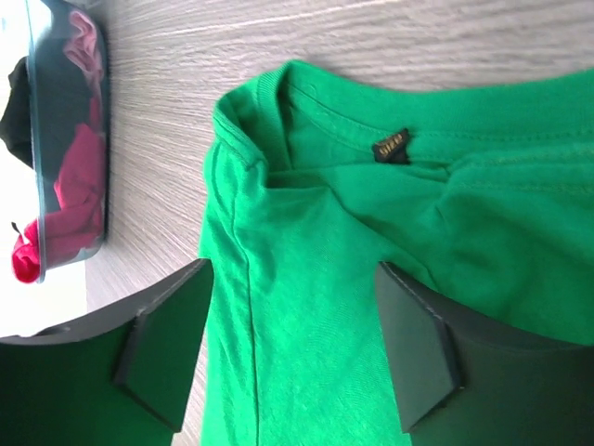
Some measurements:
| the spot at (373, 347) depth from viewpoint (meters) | 0.16 |
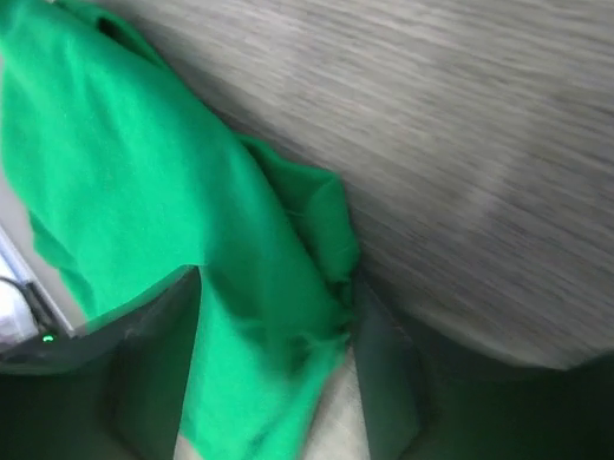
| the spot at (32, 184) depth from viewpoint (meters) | 0.24 |
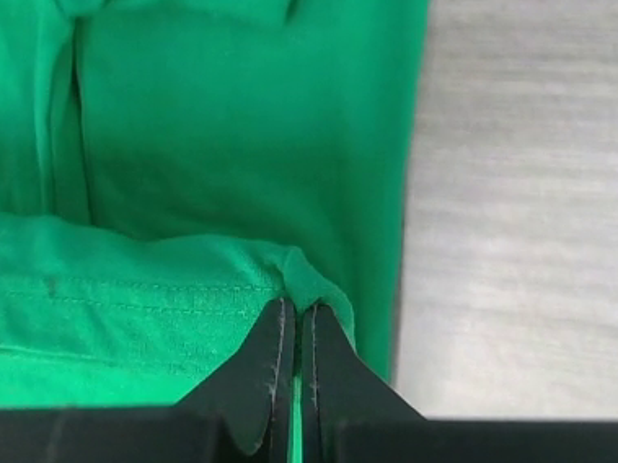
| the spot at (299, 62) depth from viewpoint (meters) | 0.21 |
